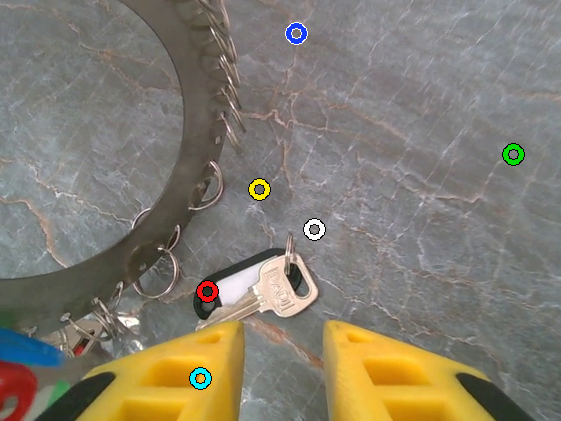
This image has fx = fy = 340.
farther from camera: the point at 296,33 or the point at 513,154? the point at 296,33
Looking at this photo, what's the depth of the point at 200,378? 63 millimeters
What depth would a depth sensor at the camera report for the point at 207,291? 149 millimeters
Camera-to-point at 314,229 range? 154 millimeters
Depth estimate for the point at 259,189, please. 165 millimeters
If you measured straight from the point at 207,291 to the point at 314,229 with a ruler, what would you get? 54 millimeters
